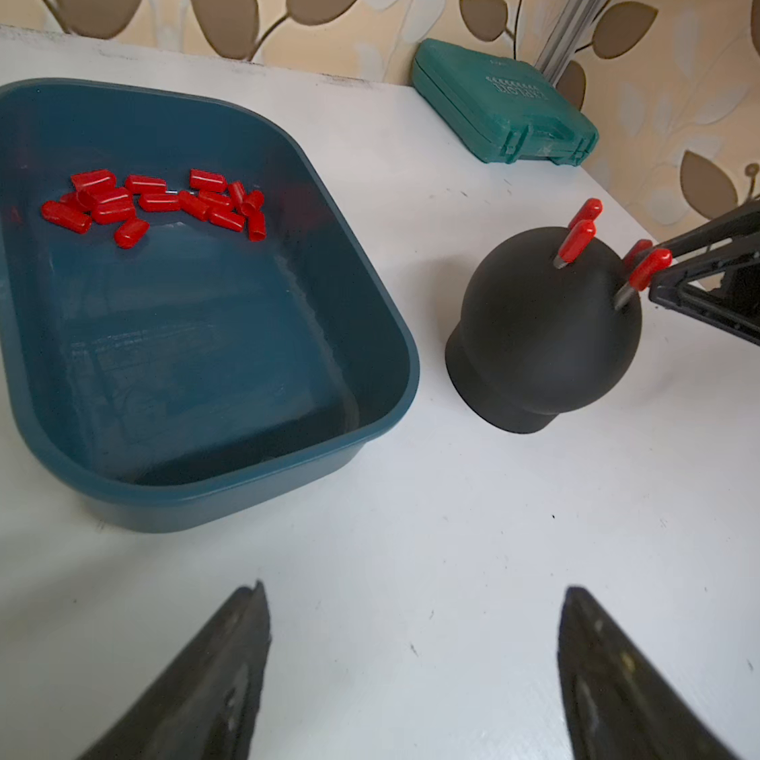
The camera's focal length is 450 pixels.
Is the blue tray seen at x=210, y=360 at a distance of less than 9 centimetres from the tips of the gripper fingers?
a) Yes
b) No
b
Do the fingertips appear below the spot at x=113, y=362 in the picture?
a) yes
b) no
a
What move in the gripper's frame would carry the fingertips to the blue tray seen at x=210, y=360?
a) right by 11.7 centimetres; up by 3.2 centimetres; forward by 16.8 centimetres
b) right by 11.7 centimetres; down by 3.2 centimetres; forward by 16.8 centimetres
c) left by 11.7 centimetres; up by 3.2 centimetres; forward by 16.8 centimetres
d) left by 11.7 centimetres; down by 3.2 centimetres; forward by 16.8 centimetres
d
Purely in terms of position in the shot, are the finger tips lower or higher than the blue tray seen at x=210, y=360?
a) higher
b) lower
b
